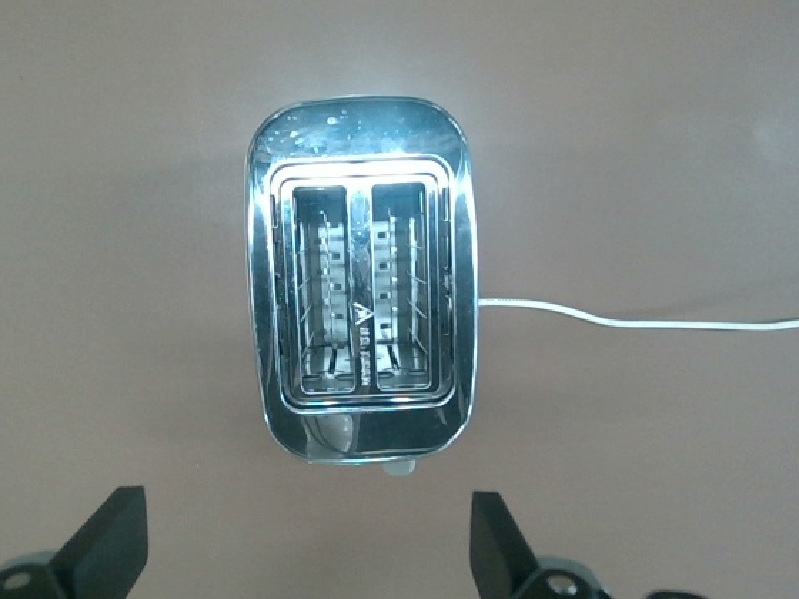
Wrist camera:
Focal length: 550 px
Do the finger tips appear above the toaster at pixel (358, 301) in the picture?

no

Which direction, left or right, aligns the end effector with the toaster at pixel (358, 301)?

right

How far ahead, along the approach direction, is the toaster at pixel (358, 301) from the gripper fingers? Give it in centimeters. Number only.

21.6

